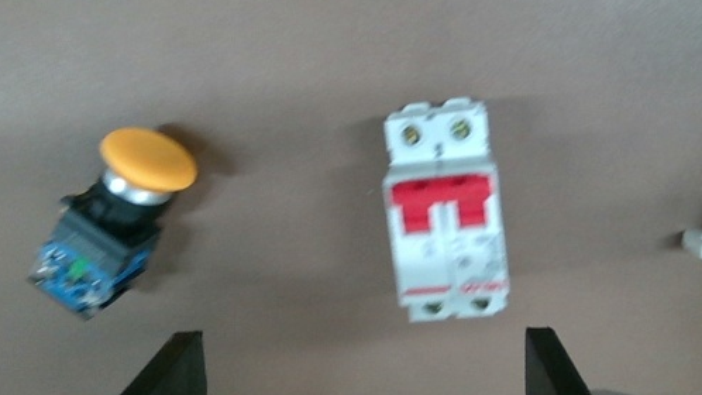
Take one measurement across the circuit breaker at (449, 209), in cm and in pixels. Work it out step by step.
Physical size ≈ 3.7 cm
Edges: (387, 216), (500, 204)
Size in the image = sqrt((500 - 387)^2 + (216 - 204)^2) = 114 px
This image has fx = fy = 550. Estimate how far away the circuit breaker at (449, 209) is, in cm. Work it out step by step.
Depth = focal length * physical size / size in the image = 550 * 3.7 / 114 = 17.9 cm
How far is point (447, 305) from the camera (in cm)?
20.2
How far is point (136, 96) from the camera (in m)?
0.250
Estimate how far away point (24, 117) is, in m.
0.256
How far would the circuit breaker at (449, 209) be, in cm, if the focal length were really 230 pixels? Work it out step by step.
Depth = focal length * physical size / size in the image = 230 * 3.7 / 114 = 7.5 cm
